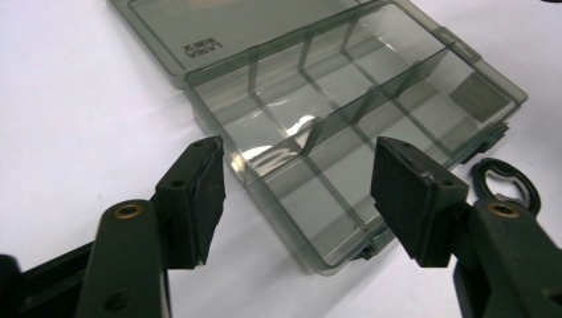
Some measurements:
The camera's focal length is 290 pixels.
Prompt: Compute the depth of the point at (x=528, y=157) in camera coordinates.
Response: 23.2 centimeters or so.

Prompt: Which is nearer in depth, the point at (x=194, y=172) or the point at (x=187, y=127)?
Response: The closer one is the point at (x=194, y=172).

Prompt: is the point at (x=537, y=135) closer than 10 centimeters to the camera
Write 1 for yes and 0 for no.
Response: 0

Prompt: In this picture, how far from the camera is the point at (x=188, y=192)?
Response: Close to 7.0 centimeters.

